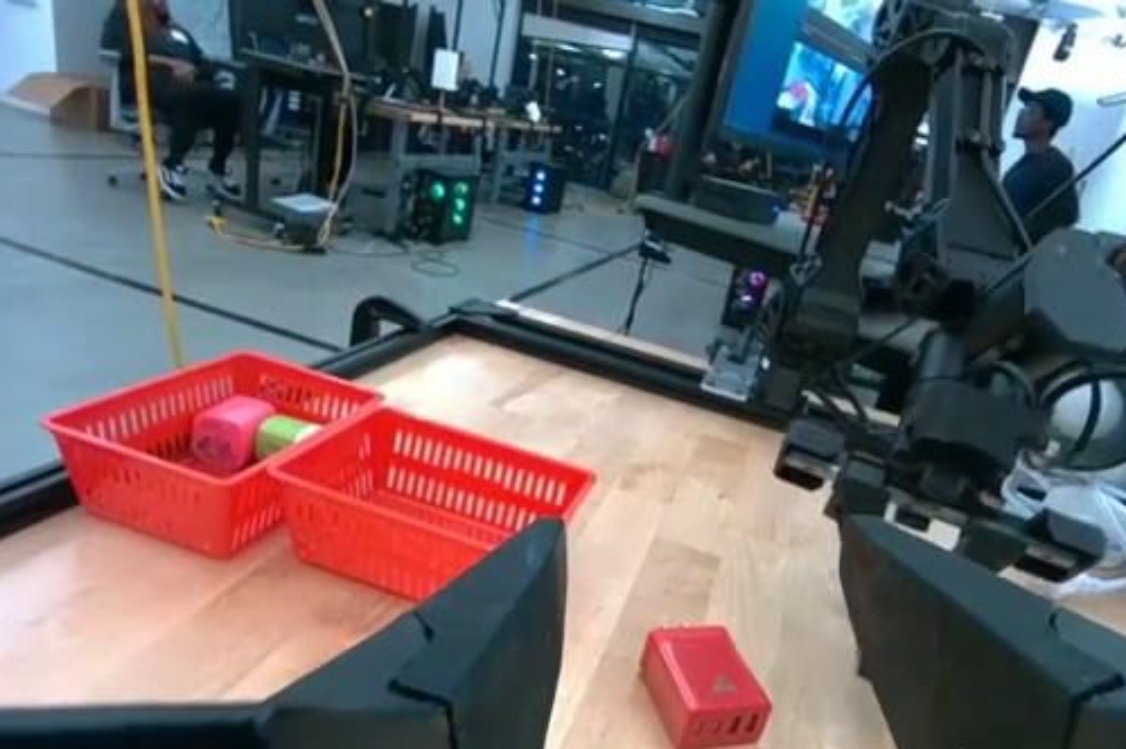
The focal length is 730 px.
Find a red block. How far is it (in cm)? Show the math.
Position in the image: (705, 689)
Opposite edges: (678, 627), (731, 745)
Size in pixels = √((731 - 678)² + (745 - 627)²) = 129 px
True size ≈ 6.0 cm
Distance from the camera = focal length · true size / size in pixels = 730 · 6.0 / 129 = 34.0 cm
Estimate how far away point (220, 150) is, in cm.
392.5
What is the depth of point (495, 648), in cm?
7.0
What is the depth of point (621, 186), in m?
5.310
